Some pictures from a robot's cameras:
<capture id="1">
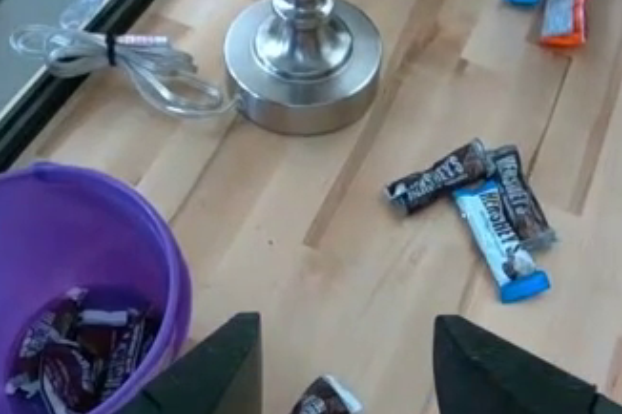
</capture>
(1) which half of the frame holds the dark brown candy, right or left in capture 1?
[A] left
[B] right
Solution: B
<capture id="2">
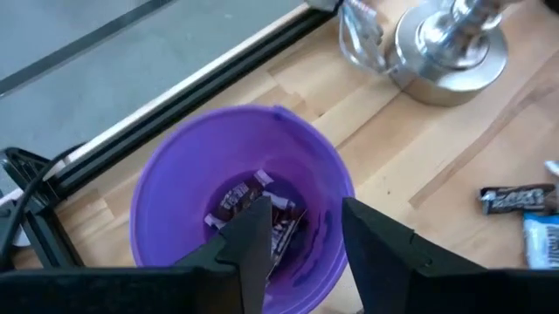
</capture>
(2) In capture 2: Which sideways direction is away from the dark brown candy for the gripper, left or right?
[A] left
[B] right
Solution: A
